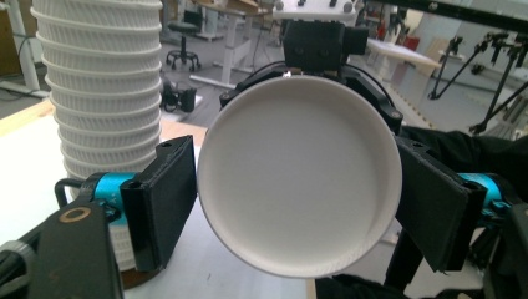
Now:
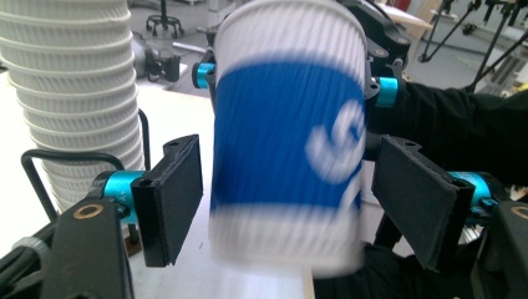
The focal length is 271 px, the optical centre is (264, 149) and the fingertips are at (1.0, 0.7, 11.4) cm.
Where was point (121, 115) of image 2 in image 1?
[144, 135]
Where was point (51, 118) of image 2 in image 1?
[82, 135]
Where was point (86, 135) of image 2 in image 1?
[110, 151]
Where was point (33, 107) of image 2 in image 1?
[68, 125]
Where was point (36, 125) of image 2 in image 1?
[68, 140]
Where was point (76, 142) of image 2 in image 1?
[101, 158]
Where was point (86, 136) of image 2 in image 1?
[110, 153]
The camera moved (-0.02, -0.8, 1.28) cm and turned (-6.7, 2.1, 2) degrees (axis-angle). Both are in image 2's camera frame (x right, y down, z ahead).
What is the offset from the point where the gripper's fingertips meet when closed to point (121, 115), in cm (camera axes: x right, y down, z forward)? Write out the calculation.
Match in image 1: (144, 135)
Lens distortion: small
With the camera's turn undone = (144, 135) rotated by (6.7, -2.1, -2) degrees = (129, 107)
Shift in x = 129 - 121 = 8 px, too small to triangulate
Depth by eye ≈ 20.3 cm
Right of the camera = (x - centre x) × depth / focal length = (121 - 264) × 20.3 / 271 = -10.7 cm
Down from the camera = (y - centre y) × depth / focal length = (115 - 149) × 20.3 / 271 = -2.5 cm
Offset = (right, down, depth) - fingertips = (-10.7, -2.5, 20.3) - (1.0, 0.7, 11.4) = (-11.7, -3.2, 8.9) cm
Between the fingers? no
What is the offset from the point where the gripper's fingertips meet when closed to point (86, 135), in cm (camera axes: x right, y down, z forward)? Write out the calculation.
Match in image 1: (110, 151)
Lens distortion: small
With the camera's turn undone = (110, 151) rotated by (6.7, -2.1, -2) degrees = (95, 125)
Shift in y = 125 - 135 = -10 px
Pixels from centre = 125 - 149 = -24 px
Depth = (focal length × move down - pixels from centre × move ahead) / shift = (271 × (-0.8) - (-24) × 1.28) / (-10) = (-216.8 - (-30.72)) / (-10) = -186.08 / (-10) = 18.6 cm
Right of the camera = (x - centre x) × depth / focal length = (86 - 264) × 18.6 / 271 = -12.2 cm
Down from the camera = (y - centre y) × depth / focal length = (135 - 149) × 18.6 / 271 = -1.0 cm
Offset = (right, down, depth) - fingertips = (-12.2, -1.0, 18.6) - (1.0, 0.7, 11.4) = (-13.2, -1.7, 7.2) cm
Between the fingers? no
